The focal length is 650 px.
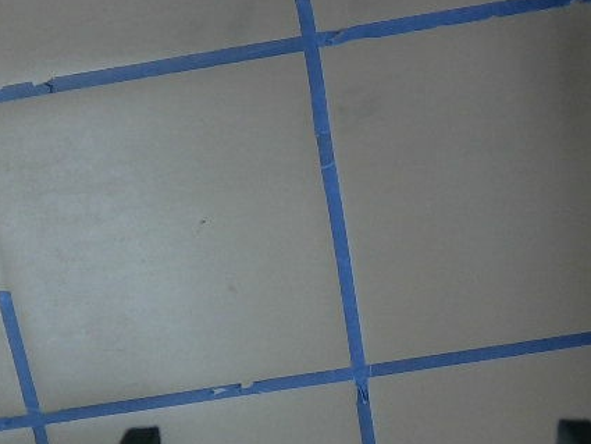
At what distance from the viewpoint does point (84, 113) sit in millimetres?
445

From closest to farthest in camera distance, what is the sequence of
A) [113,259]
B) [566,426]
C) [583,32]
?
[566,426] → [583,32] → [113,259]

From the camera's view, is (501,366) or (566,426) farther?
(501,366)

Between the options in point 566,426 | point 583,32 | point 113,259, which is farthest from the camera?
point 113,259

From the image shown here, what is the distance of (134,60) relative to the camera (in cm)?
43.6

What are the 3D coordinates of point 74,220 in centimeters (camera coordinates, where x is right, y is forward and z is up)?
(-15.7, 46.1, 0.1)

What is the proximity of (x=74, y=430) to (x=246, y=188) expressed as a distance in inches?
9.04

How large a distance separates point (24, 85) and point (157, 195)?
0.116 metres

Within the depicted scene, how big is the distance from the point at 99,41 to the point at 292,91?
0.439 feet

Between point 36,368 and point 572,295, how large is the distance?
396 millimetres

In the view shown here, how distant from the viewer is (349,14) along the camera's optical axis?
0.426 meters

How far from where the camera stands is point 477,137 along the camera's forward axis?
44.2 cm

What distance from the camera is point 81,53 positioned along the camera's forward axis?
0.436 m

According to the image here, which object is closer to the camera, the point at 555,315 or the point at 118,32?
the point at 118,32

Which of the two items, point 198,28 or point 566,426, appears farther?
point 198,28

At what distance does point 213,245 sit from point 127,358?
0.109 metres

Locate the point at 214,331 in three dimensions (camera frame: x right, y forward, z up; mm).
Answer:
(-59, 477, -80)

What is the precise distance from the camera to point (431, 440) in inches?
19.40

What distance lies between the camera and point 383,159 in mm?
447

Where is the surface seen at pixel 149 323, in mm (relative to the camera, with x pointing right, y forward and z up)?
(-107, 477, -74)

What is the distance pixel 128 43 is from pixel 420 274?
0.258 metres

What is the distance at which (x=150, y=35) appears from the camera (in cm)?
43.2

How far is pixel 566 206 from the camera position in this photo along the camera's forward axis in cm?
45.1
